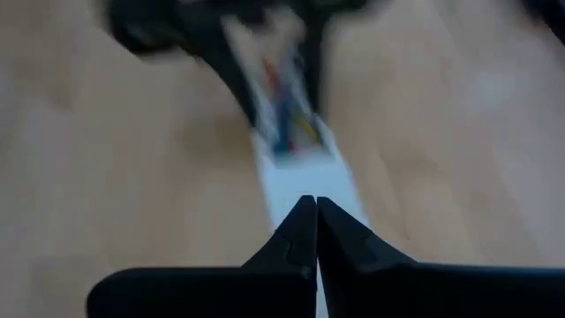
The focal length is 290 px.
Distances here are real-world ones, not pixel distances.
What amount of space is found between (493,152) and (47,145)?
0.370m

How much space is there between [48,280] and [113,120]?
0.426 ft

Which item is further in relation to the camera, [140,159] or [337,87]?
[337,87]

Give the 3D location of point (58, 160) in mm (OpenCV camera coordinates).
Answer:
(-186, 1, 233)

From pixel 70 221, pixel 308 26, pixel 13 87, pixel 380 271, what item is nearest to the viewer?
pixel 380 271

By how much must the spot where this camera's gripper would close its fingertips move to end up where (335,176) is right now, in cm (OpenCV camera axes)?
(2.0, -0.9, 6.2)

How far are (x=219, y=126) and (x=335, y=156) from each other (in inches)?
4.52

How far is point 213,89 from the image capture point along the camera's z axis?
0.264m

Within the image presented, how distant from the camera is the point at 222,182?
22.3 centimetres

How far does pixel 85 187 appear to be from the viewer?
22.3 centimetres

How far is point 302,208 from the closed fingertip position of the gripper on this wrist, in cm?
1.8

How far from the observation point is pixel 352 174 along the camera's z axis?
0.225m

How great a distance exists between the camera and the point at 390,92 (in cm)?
26.0

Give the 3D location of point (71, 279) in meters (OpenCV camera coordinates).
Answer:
(-0.145, 0.081, 0.193)

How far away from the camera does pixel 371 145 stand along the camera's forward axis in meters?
0.236

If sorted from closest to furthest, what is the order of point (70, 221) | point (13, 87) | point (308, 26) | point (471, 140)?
point (308, 26) < point (70, 221) < point (471, 140) < point (13, 87)

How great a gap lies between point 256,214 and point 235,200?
19 mm

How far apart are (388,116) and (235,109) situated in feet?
0.439

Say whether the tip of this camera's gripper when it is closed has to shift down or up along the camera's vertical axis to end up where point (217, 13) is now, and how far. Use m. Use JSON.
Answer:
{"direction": "up", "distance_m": 0.108}

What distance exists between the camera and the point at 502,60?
10.84 inches

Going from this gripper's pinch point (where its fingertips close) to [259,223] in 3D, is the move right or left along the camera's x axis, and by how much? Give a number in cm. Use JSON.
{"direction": "left", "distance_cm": 2.9}

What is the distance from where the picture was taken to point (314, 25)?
18.4cm

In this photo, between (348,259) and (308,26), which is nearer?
(348,259)

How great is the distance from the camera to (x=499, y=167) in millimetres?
226

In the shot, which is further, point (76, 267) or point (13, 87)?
point (13, 87)

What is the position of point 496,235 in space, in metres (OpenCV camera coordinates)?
(0.151, 0.054, 0.203)

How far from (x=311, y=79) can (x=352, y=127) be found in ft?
0.223
